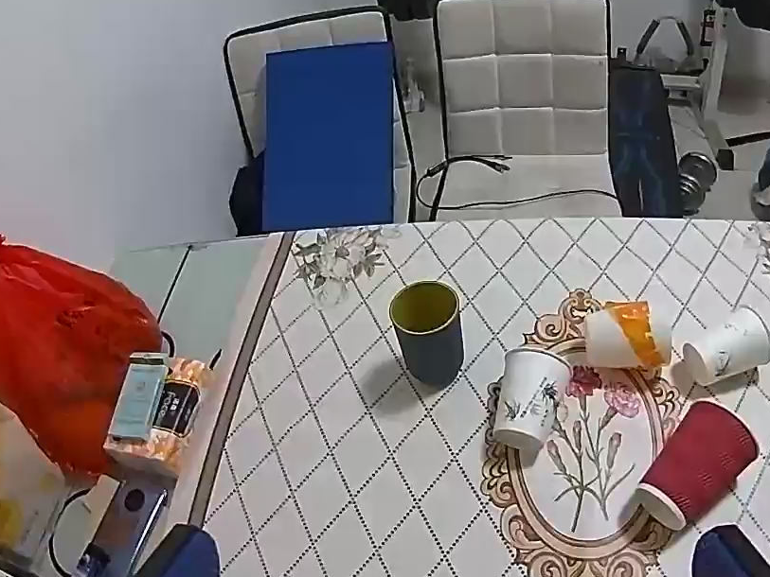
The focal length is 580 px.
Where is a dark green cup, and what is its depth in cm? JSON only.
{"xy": [427, 331], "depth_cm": 55.6}
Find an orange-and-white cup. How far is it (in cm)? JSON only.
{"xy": [629, 334], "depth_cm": 57.7}
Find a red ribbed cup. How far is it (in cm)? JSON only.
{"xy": [694, 463], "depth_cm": 48.0}
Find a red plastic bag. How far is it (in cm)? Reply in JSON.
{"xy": [44, 336], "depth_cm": 53.7}
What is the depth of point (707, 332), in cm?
57.8
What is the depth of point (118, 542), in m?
0.545
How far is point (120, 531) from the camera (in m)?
0.553
